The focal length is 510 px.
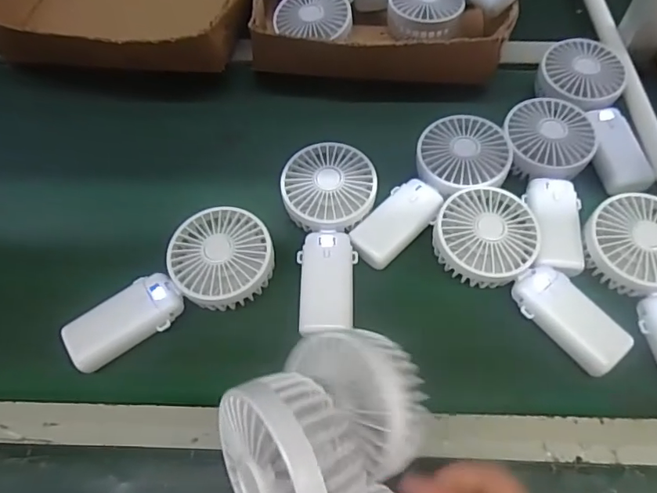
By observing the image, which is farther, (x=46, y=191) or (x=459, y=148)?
(x=46, y=191)

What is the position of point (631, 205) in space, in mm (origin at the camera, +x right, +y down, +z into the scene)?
(263, -36, 443)

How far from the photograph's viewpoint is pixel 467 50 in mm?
539

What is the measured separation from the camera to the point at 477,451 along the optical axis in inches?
14.92

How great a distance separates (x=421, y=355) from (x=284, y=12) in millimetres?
405

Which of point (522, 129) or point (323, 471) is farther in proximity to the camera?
point (522, 129)

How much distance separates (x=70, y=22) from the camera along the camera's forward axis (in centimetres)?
57.1

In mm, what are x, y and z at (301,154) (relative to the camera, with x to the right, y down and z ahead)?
(-26, -88, 480)

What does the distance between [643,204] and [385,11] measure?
356 millimetres

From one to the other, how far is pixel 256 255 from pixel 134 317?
11.1 centimetres

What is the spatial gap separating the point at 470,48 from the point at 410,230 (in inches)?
8.85

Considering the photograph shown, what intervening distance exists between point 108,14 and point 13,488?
0.506m

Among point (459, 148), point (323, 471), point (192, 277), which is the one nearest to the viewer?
point (323, 471)

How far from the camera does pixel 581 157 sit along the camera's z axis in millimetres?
484

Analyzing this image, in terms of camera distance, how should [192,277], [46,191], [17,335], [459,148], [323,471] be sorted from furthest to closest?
[46,191], [17,335], [459,148], [192,277], [323,471]

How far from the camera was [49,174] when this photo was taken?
929 mm

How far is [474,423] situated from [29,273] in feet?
2.635

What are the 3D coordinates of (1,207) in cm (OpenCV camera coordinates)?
(-53.1, -6.4, 81.7)

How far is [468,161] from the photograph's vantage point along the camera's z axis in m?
0.476

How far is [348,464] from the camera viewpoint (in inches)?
9.08

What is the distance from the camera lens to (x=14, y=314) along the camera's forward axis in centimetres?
83.6

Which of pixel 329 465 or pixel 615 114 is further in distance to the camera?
pixel 615 114

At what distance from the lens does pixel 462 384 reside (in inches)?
16.27
